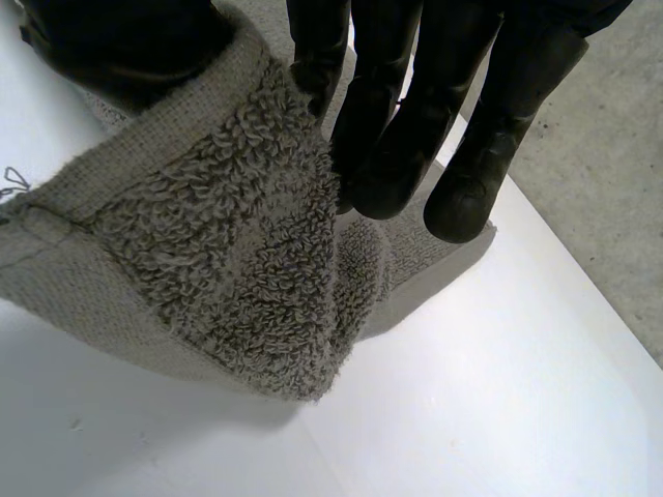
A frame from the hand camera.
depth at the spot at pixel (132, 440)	4.9 inches.
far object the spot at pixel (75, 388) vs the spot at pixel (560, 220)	The spot at pixel (560, 220).
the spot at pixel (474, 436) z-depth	8.6 inches.
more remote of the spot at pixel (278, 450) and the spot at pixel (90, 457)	The spot at pixel (278, 450).
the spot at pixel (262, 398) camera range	6.1 inches.
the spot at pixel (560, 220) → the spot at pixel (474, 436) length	18.2 inches.
